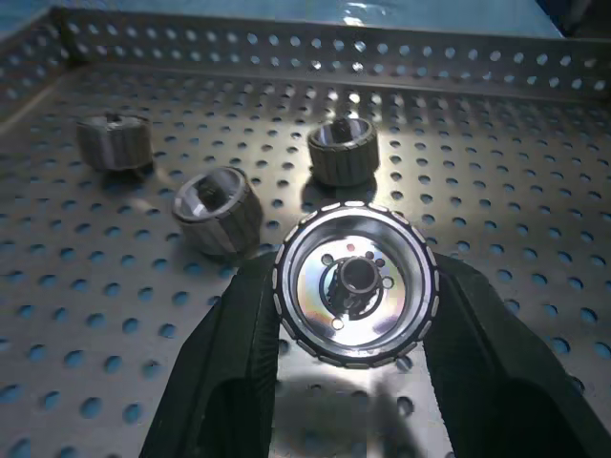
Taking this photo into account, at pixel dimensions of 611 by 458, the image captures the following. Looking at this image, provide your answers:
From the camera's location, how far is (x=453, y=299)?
3.16 inches

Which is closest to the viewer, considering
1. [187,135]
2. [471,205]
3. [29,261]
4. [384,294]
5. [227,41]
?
[384,294]

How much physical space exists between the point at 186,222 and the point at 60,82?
198mm

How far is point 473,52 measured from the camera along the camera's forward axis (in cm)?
24.3

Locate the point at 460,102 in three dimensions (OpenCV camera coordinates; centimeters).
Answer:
(10.3, -8.7, 24.5)

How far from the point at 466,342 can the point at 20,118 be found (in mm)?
281

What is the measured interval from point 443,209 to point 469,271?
102 mm

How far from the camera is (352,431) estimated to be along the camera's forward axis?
11.9 cm

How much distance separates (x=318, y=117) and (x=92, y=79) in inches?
6.62

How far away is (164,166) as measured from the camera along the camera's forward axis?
202 millimetres

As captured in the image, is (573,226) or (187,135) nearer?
(573,226)

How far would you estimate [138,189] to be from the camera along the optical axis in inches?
7.50

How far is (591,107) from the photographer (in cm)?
24.3

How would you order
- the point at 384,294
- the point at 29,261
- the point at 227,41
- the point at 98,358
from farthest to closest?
1. the point at 227,41
2. the point at 29,261
3. the point at 98,358
4. the point at 384,294

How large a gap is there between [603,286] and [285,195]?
146mm

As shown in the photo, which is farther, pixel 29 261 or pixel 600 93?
pixel 600 93

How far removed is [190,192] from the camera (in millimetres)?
160

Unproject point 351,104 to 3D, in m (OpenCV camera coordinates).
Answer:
(0.031, -0.085, 0.243)

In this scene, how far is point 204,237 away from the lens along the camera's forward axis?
15.5cm

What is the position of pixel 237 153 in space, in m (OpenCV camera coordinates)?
(-0.038, -0.046, 0.211)

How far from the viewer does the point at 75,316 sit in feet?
0.47

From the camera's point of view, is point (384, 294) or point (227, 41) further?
point (227, 41)

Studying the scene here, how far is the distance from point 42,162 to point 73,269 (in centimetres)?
8.6
